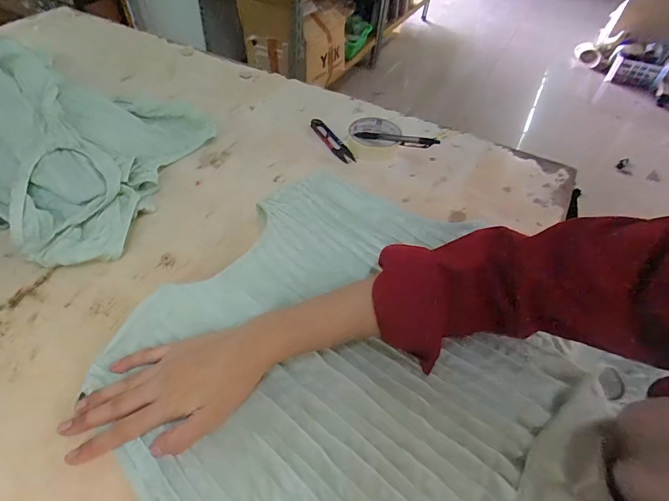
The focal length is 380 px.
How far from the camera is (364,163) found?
56.4cm

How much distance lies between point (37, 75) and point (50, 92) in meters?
0.044

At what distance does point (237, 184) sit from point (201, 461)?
34.7 centimetres

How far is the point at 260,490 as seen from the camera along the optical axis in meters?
0.293

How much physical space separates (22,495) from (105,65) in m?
0.893

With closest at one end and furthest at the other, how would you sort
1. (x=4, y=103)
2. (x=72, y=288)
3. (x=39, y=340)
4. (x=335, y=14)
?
(x=39, y=340)
(x=72, y=288)
(x=4, y=103)
(x=335, y=14)

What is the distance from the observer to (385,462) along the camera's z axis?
30.9 cm

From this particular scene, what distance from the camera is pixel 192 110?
1.918 ft

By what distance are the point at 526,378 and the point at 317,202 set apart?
0.284 metres

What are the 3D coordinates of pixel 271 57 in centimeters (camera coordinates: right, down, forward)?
(-27.8, -85.2, 164.1)

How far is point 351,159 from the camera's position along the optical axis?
0.569 meters

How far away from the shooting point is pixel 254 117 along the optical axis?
622 millimetres

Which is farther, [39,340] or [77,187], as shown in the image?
[77,187]

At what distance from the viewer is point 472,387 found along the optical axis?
0.354m

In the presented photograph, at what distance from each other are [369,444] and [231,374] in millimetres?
127

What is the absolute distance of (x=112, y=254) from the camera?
16.20 inches

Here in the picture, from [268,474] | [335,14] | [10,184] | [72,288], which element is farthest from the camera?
[335,14]

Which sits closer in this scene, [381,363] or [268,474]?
[268,474]

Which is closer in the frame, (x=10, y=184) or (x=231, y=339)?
(x=231, y=339)

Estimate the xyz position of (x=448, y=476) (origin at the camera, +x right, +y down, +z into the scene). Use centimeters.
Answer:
(8.8, 17.7, 30.5)

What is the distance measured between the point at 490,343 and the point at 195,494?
29.5 cm

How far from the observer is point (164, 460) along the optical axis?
0.975 feet

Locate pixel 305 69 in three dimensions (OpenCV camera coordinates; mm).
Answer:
(-135, -829, 1714)
